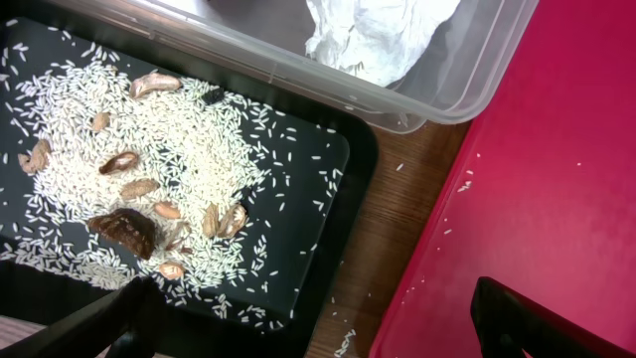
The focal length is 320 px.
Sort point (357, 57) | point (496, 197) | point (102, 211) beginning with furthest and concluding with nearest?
point (496, 197) → point (102, 211) → point (357, 57)

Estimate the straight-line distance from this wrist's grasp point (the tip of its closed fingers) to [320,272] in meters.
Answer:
0.158

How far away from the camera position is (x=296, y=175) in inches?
9.39

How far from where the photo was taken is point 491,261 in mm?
266

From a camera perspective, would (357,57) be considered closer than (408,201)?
Yes

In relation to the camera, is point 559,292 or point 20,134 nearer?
point 20,134

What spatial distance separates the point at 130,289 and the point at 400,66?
17.8 centimetres

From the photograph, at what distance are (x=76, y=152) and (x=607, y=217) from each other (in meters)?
0.419

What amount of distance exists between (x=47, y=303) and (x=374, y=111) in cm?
27.3

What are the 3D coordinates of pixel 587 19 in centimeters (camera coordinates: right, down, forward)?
(20.6, -12.3, 24.5)

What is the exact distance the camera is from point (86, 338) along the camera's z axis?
66 mm

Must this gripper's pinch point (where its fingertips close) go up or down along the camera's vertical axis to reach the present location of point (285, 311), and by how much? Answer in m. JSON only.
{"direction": "down", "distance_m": 0.070}

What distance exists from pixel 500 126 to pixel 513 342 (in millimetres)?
212

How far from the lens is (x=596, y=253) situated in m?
0.275

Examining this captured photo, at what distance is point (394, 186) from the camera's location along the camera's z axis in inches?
9.85

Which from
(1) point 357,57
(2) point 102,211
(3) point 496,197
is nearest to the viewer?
(1) point 357,57

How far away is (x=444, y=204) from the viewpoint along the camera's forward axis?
25.4 cm

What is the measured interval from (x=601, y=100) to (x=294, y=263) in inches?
10.88

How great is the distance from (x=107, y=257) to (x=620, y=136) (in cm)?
41.2

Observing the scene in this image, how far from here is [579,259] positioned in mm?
274

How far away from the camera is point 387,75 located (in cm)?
19.8

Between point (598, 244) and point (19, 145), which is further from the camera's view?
point (598, 244)

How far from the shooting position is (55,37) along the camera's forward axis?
20.9 cm

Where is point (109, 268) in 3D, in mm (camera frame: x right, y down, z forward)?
(-153, 65, 234)

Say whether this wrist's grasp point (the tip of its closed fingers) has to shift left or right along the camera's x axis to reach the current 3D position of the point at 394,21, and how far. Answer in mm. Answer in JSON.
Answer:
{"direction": "right", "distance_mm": 45}

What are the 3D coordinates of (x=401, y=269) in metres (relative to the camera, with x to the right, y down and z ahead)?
(0.067, 0.073, 0.261)

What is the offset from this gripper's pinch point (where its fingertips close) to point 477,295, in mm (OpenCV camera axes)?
(47, 0, -3)
